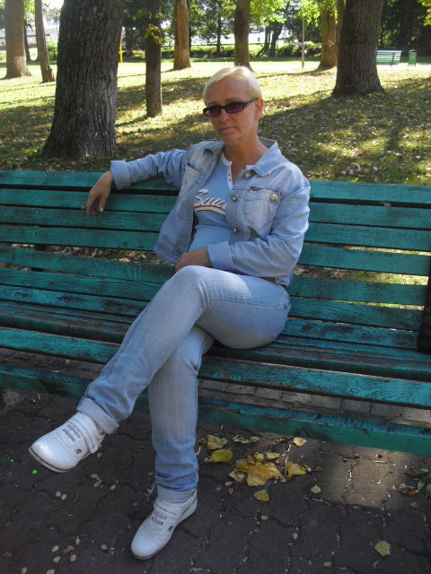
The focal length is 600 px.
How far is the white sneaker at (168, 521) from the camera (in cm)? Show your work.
Edges: (195, 491), (138, 559)
Actual size parallel to the image plane ≈ 27.0 cm
Size in pixels = √((195 − 138)² + (559 − 491)²) = 89 px
Distance from the camera = focal length × actual size ÷ size in pixels = 600 × 27.0 ÷ 89 = 182.0 cm
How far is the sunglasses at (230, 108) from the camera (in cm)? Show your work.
Edges: (203, 109), (257, 100)
Actual size parallel to the image plane ≈ 17.7 cm
Size in pixels = √((257 − 203)² + (109 − 100)²) = 55 px
Distance from the camera = focal length × actual size ÷ size in pixels = 600 × 17.7 ÷ 55 = 193.1 cm
